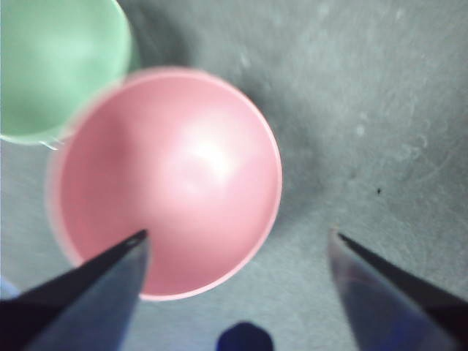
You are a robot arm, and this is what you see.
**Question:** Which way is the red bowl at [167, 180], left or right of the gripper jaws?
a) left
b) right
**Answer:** a

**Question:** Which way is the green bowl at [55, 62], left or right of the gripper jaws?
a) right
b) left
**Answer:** b

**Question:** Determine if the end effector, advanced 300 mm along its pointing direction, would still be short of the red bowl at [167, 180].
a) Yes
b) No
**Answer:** b

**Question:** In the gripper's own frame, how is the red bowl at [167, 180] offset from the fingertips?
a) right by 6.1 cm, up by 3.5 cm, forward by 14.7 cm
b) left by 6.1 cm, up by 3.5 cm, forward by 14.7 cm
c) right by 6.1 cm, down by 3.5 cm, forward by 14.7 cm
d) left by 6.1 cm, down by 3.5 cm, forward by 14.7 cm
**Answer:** d

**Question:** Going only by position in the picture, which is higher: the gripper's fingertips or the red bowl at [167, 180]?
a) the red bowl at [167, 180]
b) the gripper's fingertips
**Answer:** a

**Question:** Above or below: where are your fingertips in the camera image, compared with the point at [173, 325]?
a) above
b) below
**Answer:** a

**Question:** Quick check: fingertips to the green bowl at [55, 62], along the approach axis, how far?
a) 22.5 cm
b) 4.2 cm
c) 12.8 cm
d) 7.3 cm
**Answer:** a

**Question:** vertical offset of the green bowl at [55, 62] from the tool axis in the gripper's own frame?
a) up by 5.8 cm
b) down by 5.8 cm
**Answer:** a

